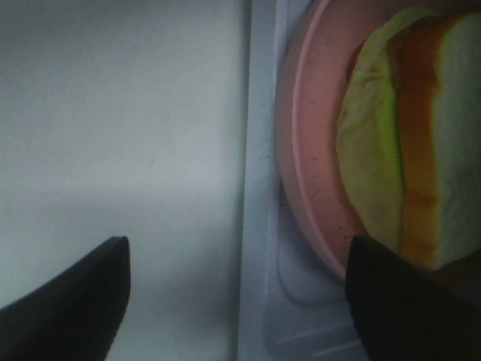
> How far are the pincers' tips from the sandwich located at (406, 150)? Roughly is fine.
12 cm
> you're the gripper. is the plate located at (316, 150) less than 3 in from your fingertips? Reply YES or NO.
NO
